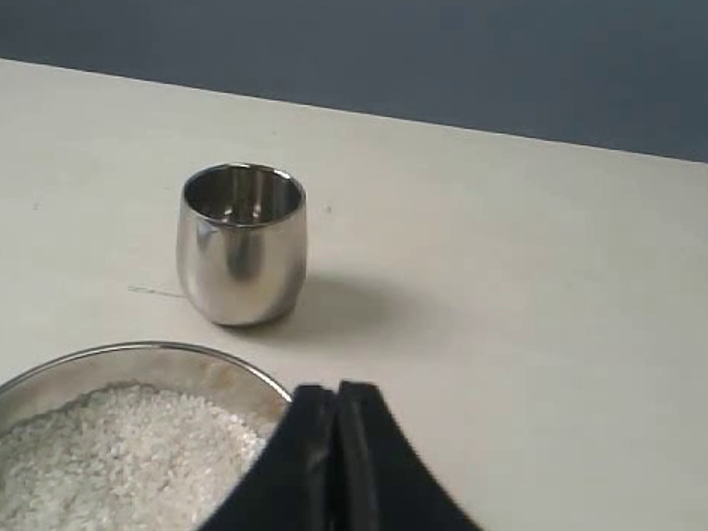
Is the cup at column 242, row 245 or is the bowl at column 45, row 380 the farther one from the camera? It's the cup.
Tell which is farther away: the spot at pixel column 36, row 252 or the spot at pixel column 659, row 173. The spot at pixel column 659, row 173 is the more distant one.
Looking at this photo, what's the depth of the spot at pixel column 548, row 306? Its depth is about 472 mm.
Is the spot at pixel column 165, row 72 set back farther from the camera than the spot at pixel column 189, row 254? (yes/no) yes
